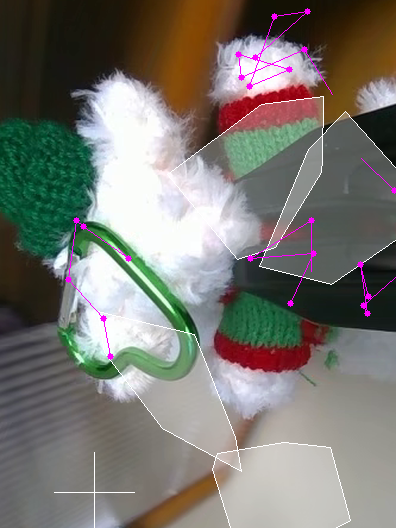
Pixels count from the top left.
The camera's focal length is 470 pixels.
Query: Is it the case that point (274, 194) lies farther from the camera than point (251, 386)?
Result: No
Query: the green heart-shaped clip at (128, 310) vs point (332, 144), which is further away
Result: The green heart-shaped clip at (128, 310)
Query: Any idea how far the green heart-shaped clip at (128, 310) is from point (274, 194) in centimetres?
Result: About 4.4 cm
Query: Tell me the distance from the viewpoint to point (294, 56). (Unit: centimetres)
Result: About 9.8 cm
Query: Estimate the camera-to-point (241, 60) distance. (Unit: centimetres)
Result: About 9.9 cm
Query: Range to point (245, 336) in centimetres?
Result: About 10.3 cm
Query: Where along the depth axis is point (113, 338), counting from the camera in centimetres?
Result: About 11.3 cm
